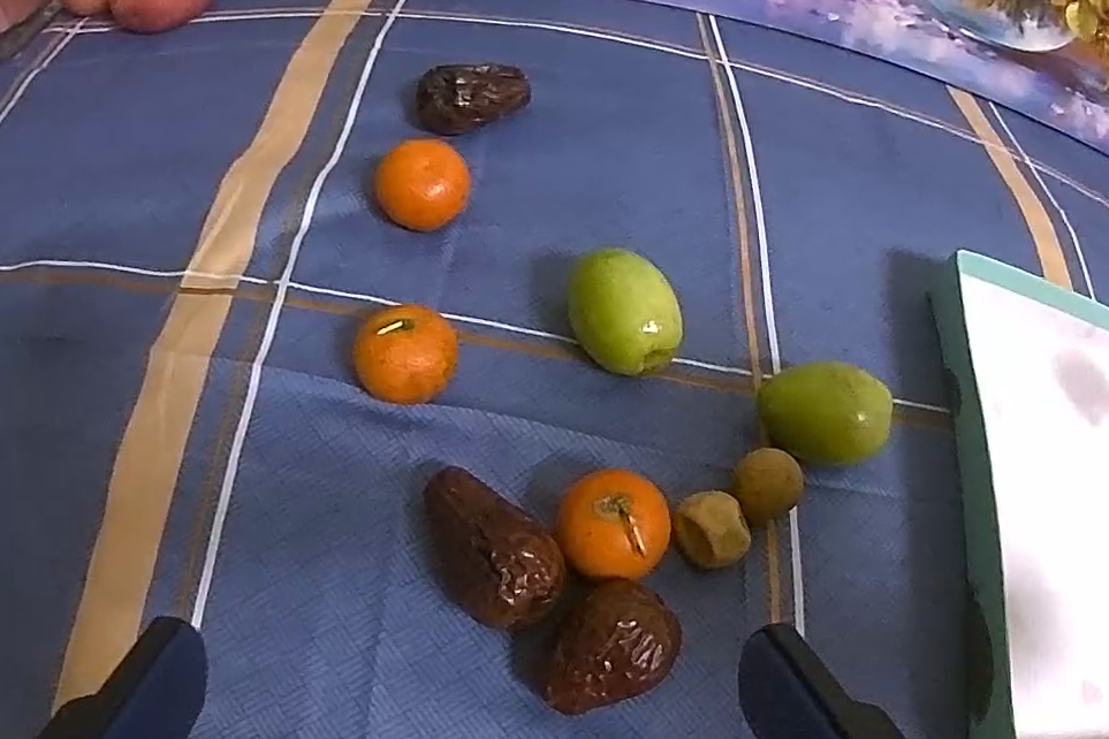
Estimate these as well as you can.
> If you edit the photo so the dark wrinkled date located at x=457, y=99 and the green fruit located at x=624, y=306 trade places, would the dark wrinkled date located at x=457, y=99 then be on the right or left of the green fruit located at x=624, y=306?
Right.
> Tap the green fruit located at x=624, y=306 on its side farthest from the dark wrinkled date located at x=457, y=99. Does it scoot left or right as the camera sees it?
Left.
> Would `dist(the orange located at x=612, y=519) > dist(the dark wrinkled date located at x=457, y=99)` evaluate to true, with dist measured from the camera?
No.
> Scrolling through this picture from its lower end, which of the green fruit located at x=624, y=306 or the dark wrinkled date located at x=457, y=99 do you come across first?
The green fruit.
